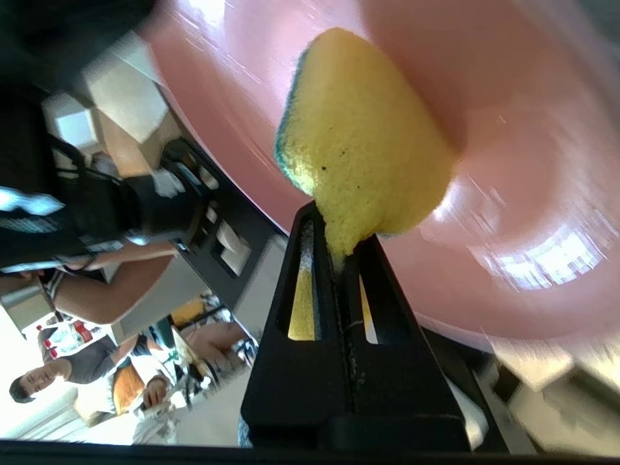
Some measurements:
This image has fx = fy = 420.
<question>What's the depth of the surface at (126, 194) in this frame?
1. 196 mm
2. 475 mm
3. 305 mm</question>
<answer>2. 475 mm</answer>
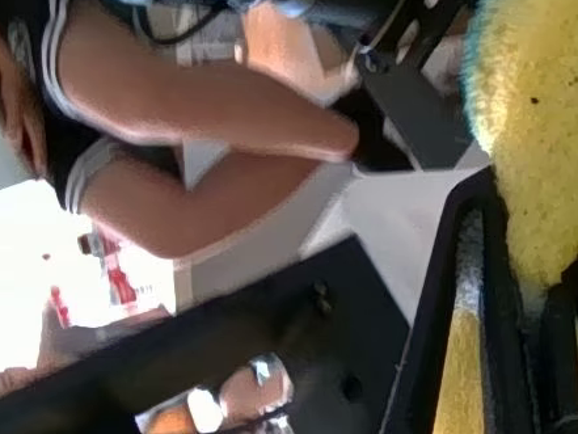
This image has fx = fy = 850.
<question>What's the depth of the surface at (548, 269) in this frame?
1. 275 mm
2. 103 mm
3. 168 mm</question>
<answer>2. 103 mm</answer>
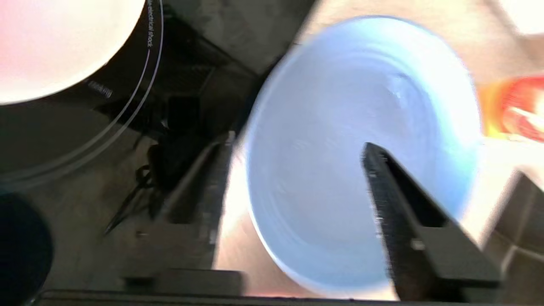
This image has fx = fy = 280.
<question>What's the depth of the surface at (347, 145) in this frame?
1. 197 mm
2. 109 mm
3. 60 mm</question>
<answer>1. 197 mm</answer>
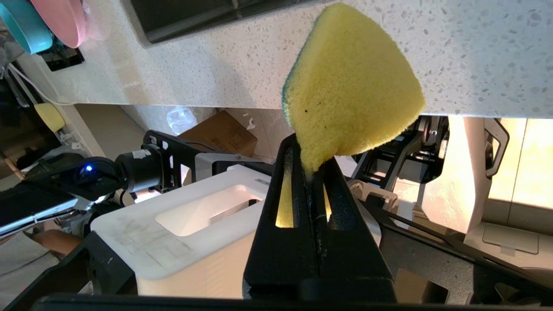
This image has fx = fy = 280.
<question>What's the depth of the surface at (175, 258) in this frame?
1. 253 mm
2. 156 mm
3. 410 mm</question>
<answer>1. 253 mm</answer>
